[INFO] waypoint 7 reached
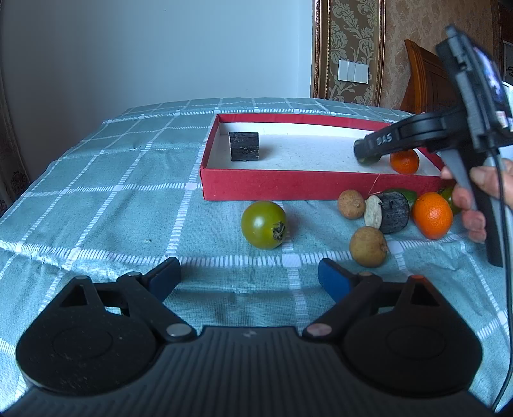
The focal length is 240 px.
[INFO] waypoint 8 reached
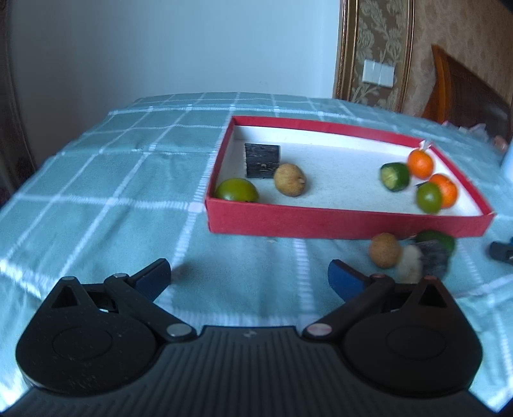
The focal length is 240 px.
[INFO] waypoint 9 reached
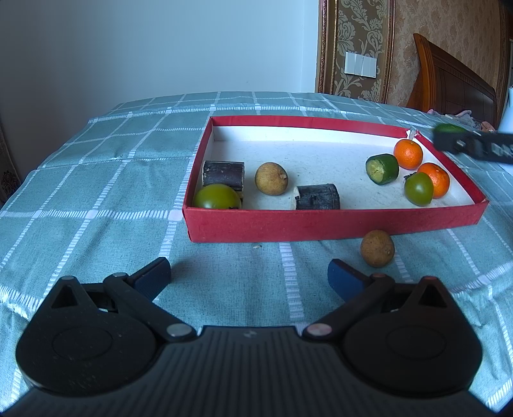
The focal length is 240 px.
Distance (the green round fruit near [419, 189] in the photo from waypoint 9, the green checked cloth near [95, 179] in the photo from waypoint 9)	36 cm
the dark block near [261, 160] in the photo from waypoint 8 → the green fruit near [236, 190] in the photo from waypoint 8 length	6 cm
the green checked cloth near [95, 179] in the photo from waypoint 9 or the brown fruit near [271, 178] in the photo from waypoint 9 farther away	The green checked cloth
